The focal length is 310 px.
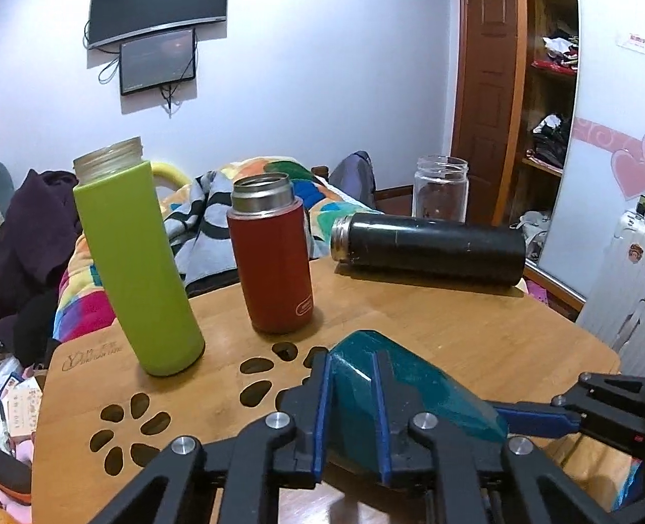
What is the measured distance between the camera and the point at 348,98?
1812mm

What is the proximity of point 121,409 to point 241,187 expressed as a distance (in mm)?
201

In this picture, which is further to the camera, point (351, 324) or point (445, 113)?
point (445, 113)

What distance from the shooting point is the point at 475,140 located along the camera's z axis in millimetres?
2086

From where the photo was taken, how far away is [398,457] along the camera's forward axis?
64 mm

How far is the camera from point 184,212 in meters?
0.608

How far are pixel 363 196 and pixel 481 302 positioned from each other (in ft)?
5.296

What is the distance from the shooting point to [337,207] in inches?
30.21

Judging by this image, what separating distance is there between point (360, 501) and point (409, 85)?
2.396 metres

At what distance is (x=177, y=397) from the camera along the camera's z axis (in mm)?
205

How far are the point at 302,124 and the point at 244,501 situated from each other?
1.940 meters

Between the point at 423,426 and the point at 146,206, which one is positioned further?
the point at 146,206

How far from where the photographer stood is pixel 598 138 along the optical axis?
0.823 m

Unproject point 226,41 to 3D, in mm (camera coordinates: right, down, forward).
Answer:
(-549, -1194, 1314)

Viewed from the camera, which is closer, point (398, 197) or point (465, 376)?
point (465, 376)

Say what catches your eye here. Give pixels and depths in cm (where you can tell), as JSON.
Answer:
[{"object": "cup", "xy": [434, 396], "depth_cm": 11.5}, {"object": "green bottle", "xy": [138, 270], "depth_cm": 18.9}, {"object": "glass jar", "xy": [439, 189]}, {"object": "black flask", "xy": [428, 249], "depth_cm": 30.1}, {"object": "red flask", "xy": [271, 259], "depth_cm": 23.1}]

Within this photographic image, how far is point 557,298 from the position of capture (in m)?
1.177

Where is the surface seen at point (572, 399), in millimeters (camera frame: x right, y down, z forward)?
(127, 69, 109)
